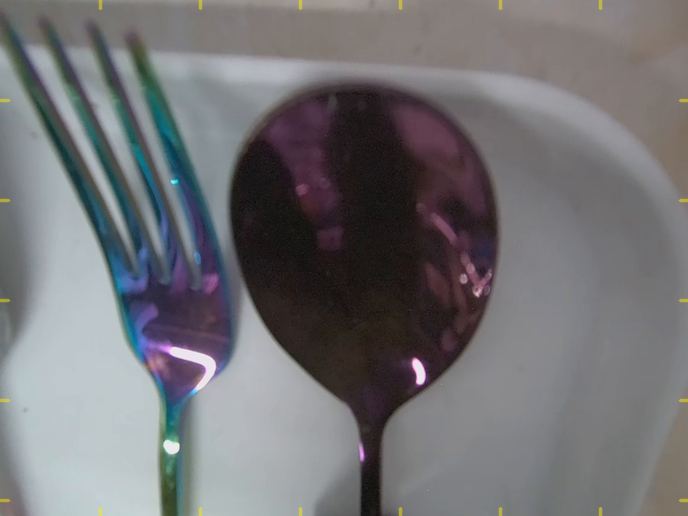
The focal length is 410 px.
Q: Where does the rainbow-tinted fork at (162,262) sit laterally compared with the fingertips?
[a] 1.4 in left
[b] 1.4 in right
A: a
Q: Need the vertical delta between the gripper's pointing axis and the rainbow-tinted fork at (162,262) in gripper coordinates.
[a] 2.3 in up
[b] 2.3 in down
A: a
